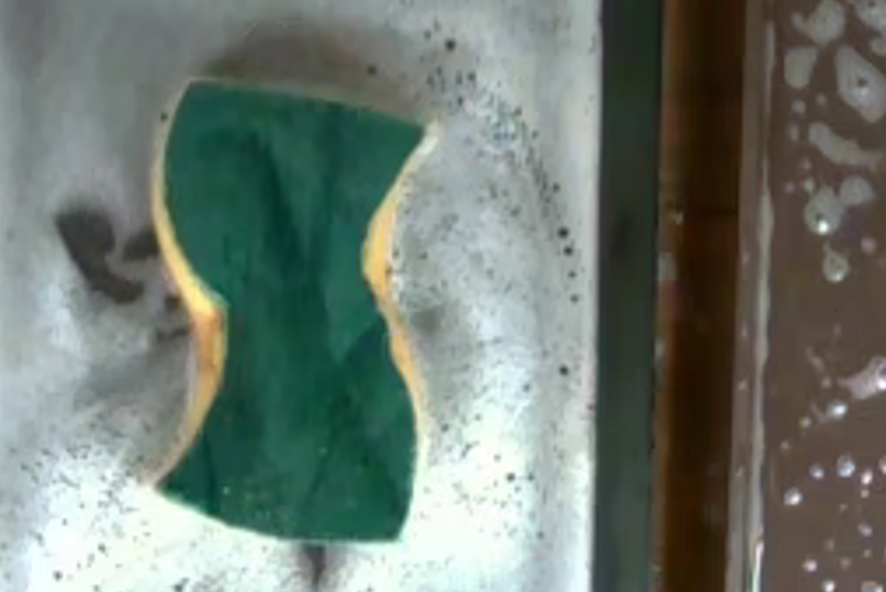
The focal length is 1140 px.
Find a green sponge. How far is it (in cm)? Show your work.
Pixel: (278, 162)
Endpoints: (282, 537), (288, 96)
Apparent span = √((288 − 282)² + (537 − 96)²) = 441 px
Real span ≈ 11.0 cm
Distance = focal length × real span ÷ apparent span = 1140 × 11.0 ÷ 441 = 28.4 cm
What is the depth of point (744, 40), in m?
0.34
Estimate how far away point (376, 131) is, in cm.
29.3
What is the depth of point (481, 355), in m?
0.32
